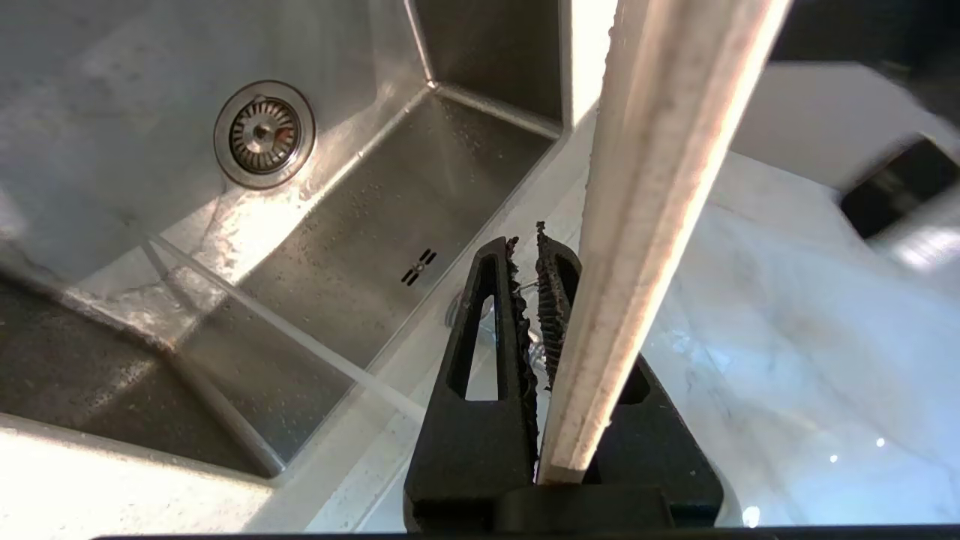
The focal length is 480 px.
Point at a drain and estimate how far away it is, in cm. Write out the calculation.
Location: (265, 133)
Edge pixels: (264, 81), (264, 188)
Span in pixels = 188 - 81 = 107 px
True span ≈ 11.3 cm
Depth = focal length × true span / span in pixels = 480 × 11.3 / 107 = 50.7 cm
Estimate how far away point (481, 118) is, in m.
0.64
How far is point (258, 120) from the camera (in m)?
0.49
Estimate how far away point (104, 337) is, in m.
0.43
